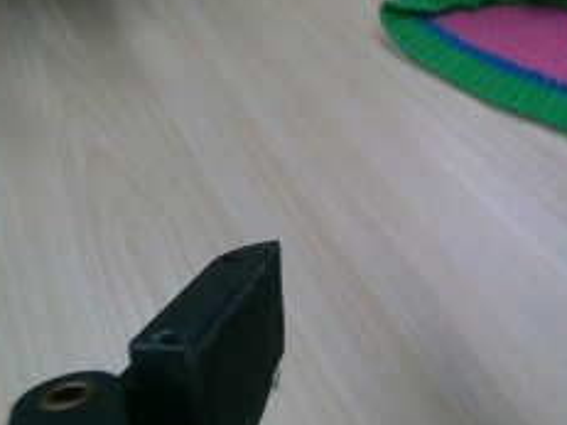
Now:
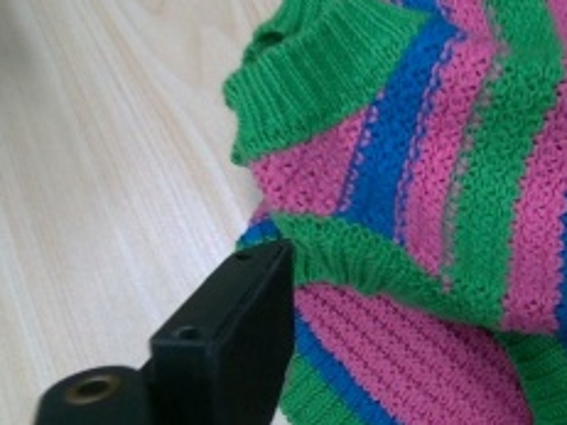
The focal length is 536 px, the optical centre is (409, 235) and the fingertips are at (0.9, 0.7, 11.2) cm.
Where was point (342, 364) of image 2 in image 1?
[479, 47]
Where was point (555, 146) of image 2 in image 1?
out of view
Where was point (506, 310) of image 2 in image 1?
out of view
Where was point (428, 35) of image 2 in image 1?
out of view
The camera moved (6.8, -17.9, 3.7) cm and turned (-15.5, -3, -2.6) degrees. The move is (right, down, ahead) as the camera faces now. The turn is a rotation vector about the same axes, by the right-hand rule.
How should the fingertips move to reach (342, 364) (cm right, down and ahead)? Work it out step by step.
In image 1: (479, 47)
Lens distortion: small
With the camera's turn undone = (479, 47) rotated by (15.5, 3, 2.6) degrees = (534, -136)
Parallax in y = -136 - 364 = -500 px
Pixels from centre = -136 - 235 = -371 px
Depth = (focal length * move down - pixels from centre * move ahead) / parallax = (536 * (-17.9) - (-371) * 3.7) / (-500) = (-9594.4 - (-1372.7)) / (-500) = -8221.7 / (-500) = 16.4 cm
Right of the camera = (x - centre x) * depth / focal length = (342 - 409) * 16.4 / 536 = -2.0 cm
Down from the camera = (y - centre y) * depth / focal length = (364 - 235) * 16.4 / 536 = 3.9 cm
From the fingertips = (right, down, depth) - fingertips = (-2.0, 3.9, 16.4) - (0.9, 0.7, 11.2) = (-2.9, 3.2, 5.2) cm
Between the fingers? no
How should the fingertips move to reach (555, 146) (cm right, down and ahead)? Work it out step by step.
In image 1: out of view, so can't triangulate
Depth ~ 14.0 cm
Right of the camera = (x - centre x) * depth / focal length = (555 - 409) * 14.0 / 536 = 3.8 cm
Down from the camera = (y - centre y) * depth / focal length = (146 - 235) * 14.0 / 536 = -2.3 cm
From the fingertips = (right, down, depth) - fingertips = (3.8, -2.3, 14.0) - (0.9, 0.7, 11.2) = (2.9, -3.0, 2.8) cm
Between the fingers? no
